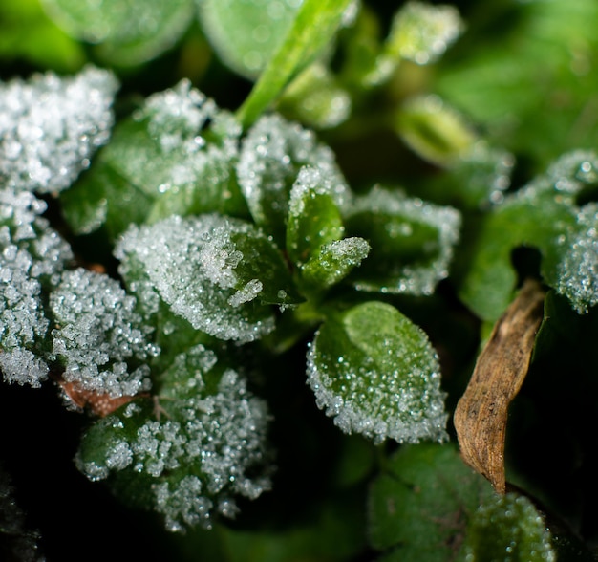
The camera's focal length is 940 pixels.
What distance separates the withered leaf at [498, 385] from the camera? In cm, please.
roughly 7.1 cm
